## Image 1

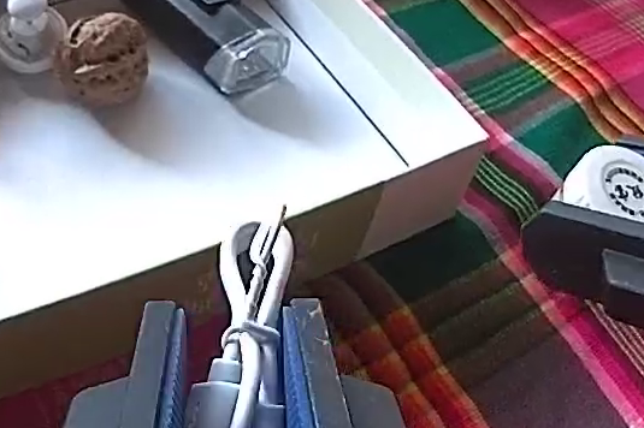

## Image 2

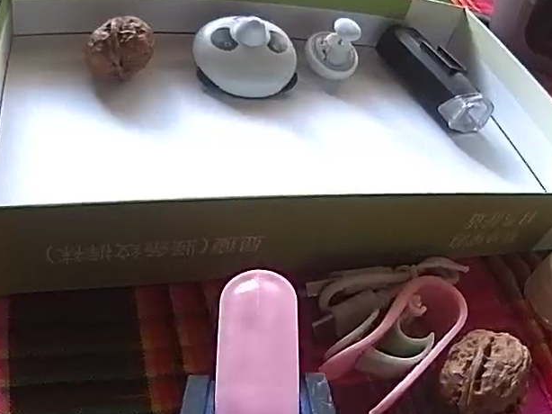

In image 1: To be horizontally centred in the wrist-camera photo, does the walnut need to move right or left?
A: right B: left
A: right
